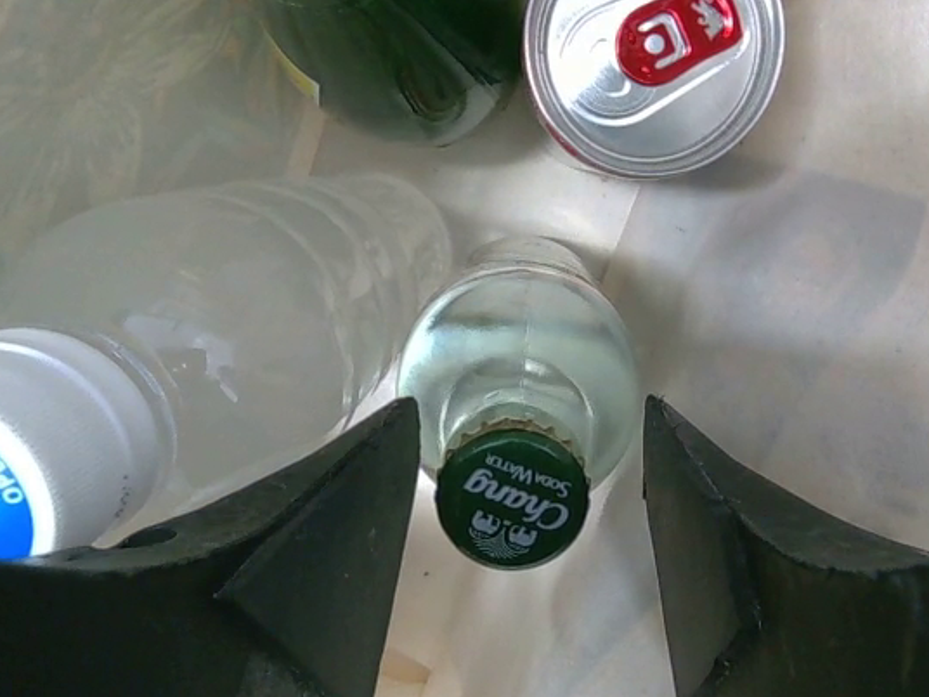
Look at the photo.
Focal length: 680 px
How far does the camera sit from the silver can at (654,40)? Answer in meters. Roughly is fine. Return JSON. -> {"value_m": 0.13}
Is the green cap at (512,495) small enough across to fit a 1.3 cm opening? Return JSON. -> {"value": false}
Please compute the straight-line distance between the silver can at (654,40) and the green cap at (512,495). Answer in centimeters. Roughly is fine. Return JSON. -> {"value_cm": 9}
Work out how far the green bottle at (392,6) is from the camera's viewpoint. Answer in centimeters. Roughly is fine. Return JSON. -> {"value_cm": 13}
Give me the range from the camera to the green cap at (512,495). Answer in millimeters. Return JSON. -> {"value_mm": 118}
